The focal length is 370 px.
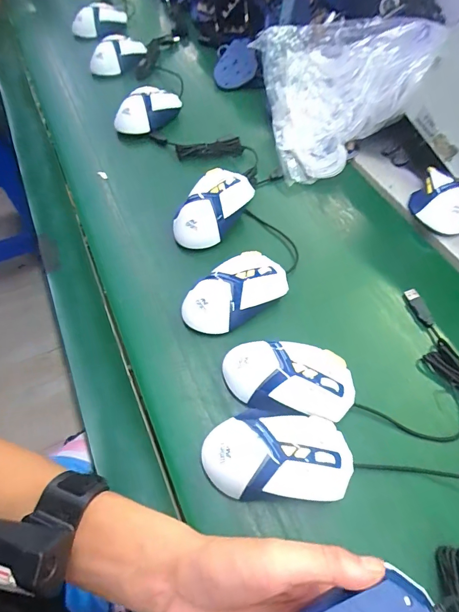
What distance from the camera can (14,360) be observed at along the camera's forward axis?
127.6cm

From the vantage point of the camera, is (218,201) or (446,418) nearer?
(446,418)

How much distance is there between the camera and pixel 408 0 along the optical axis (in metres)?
0.67

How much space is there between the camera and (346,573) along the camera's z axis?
0.20 metres

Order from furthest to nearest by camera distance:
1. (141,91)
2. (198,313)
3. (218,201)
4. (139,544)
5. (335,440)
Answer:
(141,91) → (218,201) → (198,313) → (335,440) → (139,544)

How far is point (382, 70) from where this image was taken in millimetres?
537

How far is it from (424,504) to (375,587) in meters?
0.13

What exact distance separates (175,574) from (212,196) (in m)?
0.38

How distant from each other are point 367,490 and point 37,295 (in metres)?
1.32

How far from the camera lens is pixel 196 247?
0.46m

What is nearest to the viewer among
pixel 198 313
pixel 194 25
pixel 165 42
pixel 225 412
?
pixel 225 412

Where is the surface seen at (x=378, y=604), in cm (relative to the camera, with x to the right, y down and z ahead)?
(8.2, 16.5, 20.3)

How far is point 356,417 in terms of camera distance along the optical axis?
339 millimetres

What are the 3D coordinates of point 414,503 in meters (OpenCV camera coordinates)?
(0.156, 0.167, 0.310)

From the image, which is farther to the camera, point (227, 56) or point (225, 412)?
point (227, 56)

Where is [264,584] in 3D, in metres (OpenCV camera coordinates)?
(0.020, 0.159, 0.209)

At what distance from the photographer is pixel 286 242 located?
1.561 ft

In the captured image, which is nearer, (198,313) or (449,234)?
(198,313)

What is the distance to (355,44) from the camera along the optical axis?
2.129ft

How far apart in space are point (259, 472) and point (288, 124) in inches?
20.89

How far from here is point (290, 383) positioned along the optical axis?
326 millimetres

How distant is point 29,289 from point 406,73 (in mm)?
1336

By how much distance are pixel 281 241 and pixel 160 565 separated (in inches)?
14.18
